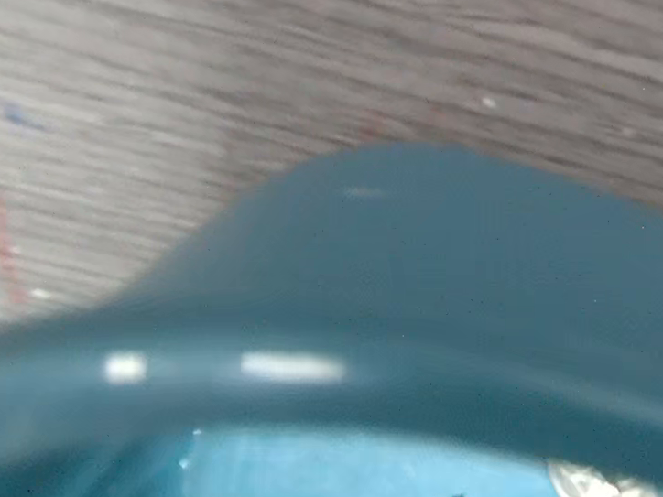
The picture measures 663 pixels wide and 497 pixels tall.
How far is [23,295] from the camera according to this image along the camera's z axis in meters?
0.12

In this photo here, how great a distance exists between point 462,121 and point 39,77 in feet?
0.20

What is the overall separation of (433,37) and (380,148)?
0.059ft

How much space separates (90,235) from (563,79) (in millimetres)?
78

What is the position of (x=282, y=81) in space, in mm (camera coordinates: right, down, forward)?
(-6, -23, 96)

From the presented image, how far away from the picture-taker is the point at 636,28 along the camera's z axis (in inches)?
3.08

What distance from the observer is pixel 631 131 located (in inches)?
3.34

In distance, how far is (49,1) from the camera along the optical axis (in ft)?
0.33

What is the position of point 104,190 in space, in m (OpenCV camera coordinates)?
(-0.032, -0.009, 0.112)

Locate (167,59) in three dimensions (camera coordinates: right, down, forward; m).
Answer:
(-0.022, -0.026, 0.099)

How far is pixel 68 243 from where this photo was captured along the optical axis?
0.12 m

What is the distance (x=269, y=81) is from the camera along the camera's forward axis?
0.10 metres

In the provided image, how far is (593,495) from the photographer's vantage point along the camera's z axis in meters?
0.11

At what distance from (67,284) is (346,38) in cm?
6.2

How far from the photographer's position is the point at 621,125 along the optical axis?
0.278 feet

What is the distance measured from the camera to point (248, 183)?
105 mm

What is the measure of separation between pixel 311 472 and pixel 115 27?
77 mm

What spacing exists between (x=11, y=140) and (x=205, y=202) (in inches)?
1.09
